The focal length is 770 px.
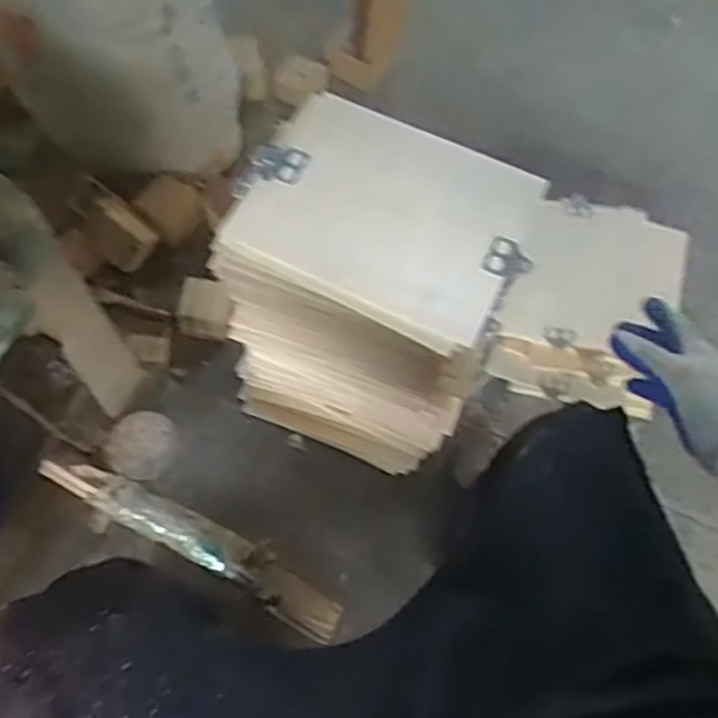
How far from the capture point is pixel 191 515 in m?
1.077

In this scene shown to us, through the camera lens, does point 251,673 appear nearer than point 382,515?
Yes

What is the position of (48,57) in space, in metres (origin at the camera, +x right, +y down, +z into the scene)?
(-0.526, -0.511, 1.261)

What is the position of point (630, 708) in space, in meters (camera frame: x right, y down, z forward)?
(0.196, 0.254, 0.580)

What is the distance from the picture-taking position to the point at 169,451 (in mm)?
1115

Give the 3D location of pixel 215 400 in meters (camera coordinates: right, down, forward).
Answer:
(-0.254, 0.074, 1.341)

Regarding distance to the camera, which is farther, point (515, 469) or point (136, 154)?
point (136, 154)

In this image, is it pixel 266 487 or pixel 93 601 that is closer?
pixel 93 601

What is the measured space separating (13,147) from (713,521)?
1.458 metres

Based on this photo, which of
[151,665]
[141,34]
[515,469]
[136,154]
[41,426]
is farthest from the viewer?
[136,154]

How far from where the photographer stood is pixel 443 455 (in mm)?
1318

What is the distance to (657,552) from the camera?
2.286 feet

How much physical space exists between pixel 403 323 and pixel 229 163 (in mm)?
793

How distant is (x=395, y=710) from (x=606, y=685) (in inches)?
6.38

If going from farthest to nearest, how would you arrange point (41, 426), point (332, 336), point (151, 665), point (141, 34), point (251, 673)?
point (141, 34) → point (41, 426) → point (332, 336) → point (251, 673) → point (151, 665)

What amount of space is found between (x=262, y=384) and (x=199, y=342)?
7.24 inches

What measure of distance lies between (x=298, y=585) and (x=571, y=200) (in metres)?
0.890

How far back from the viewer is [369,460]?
1331 mm

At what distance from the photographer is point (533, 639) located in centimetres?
62.4

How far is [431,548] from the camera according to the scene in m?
1.271

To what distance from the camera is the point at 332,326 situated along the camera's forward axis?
3.247 feet

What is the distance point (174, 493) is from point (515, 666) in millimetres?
780

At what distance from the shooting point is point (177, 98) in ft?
4.547
